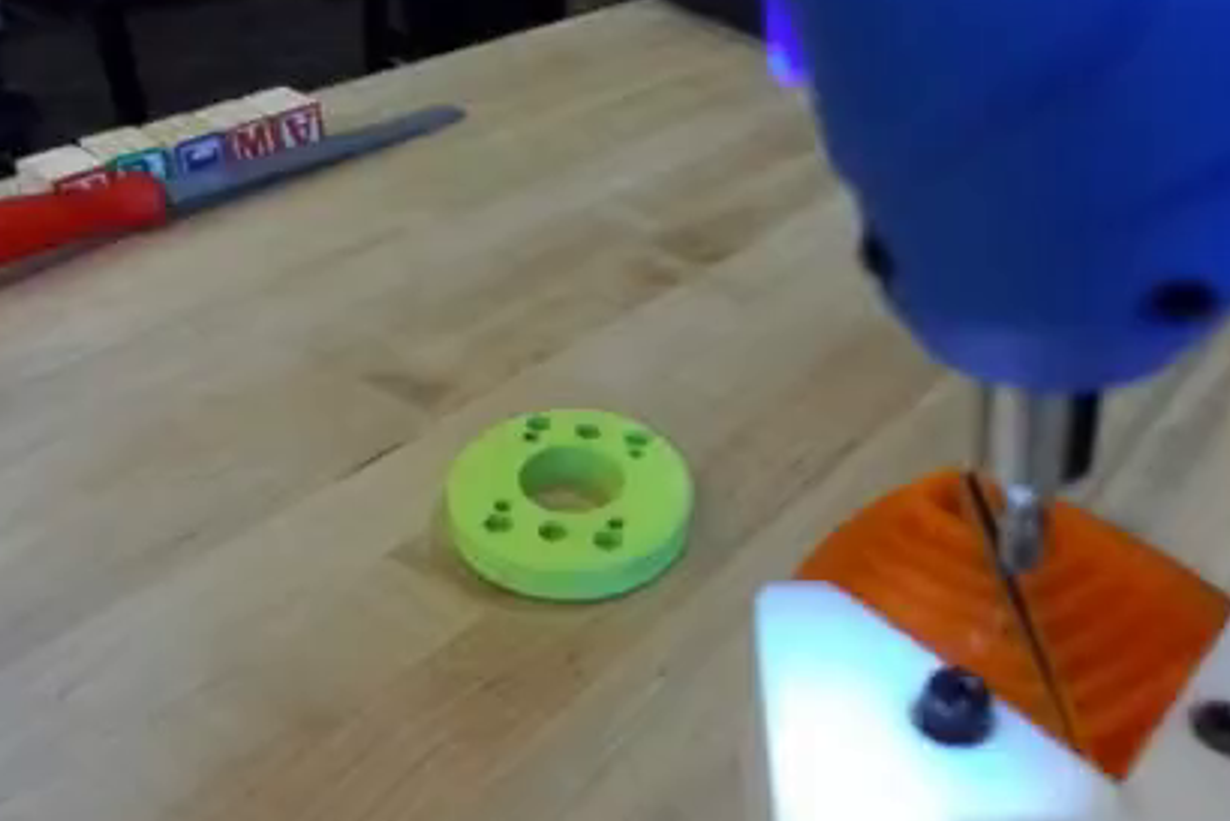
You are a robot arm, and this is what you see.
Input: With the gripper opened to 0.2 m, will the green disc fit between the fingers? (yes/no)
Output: Yes.
